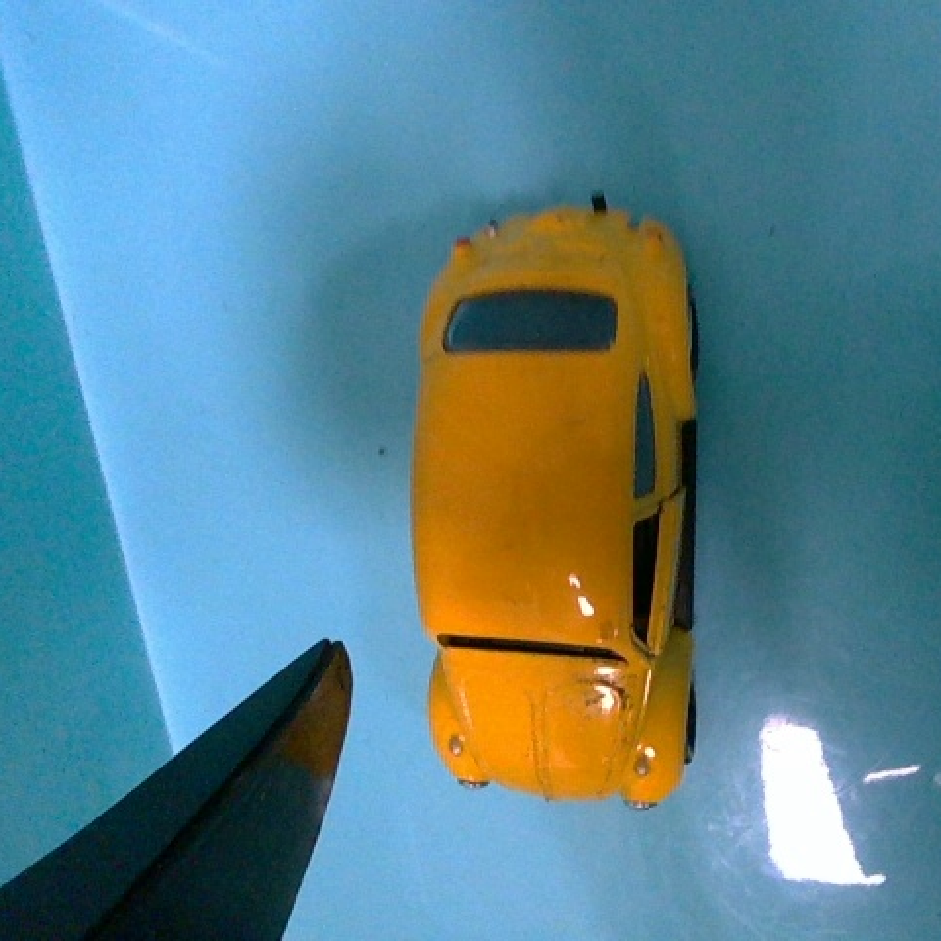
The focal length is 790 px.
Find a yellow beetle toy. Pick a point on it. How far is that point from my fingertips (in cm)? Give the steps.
Where the fingertips would meet: pixel (654, 646), depth ≈ 10.2 cm
Yellow beetle toy: pixel (551, 500), depth ≈ 11.1 cm
Forward = object depth - fingertip depth = 11.1 - 10.2 = 0.9 cm
Right of the fingertips ≈ -1.4 cm
Down from the fingertips ≈ -1.9 cm
Straight-line distance = sqrt(forward^2 + right^2 + down^2) = sqrt(0.9^2 + (-1.4)^2 + (-1.9)^2) = 2.5 cm
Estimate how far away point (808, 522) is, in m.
0.146
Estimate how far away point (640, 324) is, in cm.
11.7
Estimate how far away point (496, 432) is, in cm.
11.2
